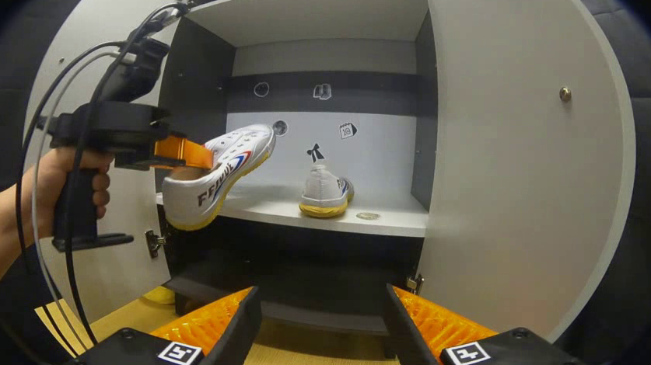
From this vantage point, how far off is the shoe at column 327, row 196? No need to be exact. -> The camera depth at the shoe at column 327, row 196 is 340 mm.
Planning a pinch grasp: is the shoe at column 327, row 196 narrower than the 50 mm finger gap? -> No.
